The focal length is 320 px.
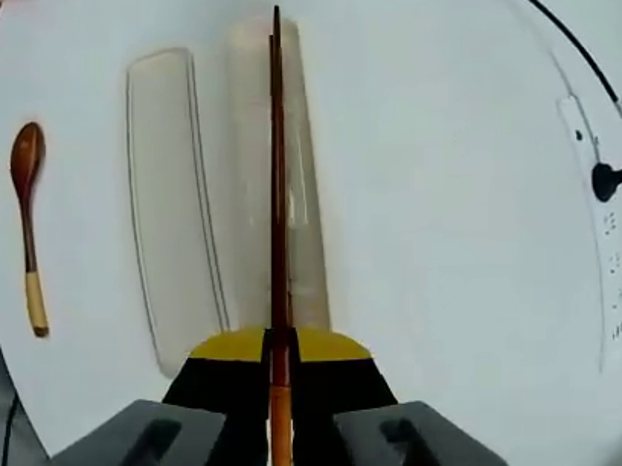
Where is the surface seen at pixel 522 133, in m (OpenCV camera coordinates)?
(0.178, -0.073, 0.217)

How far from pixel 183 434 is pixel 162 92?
0.22m

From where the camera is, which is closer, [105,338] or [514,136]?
[105,338]

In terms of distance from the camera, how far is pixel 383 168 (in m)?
0.21

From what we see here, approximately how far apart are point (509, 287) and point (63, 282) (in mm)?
340

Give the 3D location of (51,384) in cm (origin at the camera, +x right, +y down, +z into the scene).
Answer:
(-21.4, 14.5, 18.9)

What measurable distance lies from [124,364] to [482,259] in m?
0.27

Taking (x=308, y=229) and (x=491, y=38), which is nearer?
(x=308, y=229)

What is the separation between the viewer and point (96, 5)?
0.20 m

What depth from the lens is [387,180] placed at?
209 mm

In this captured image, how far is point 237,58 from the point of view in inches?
8.02

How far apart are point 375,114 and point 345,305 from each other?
129 millimetres

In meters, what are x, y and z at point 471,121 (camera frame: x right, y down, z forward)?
(0.125, -0.080, 0.214)

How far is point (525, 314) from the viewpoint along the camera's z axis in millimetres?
213

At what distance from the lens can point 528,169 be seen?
0.710 feet

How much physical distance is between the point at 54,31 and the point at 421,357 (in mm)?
437

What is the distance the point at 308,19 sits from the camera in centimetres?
21.0

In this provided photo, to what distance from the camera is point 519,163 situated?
21.6cm

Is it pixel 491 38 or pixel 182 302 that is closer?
pixel 182 302

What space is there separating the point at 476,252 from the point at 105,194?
26.9 centimetres

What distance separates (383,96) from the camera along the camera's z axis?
21.1 cm
